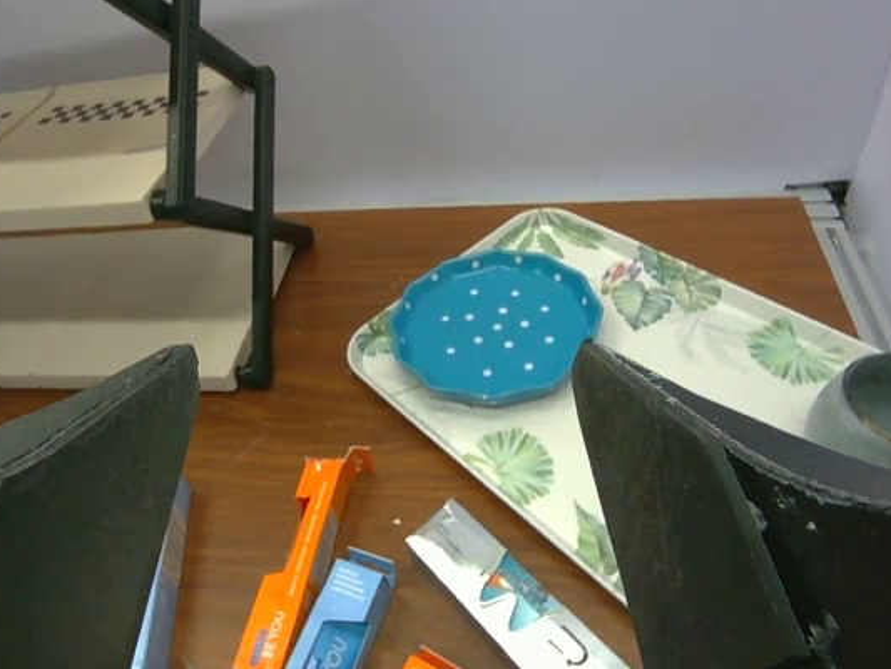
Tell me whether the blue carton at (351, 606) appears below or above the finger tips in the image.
below
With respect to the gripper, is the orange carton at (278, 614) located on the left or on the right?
left
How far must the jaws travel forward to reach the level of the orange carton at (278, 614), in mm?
24
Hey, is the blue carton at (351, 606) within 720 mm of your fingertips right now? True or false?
true
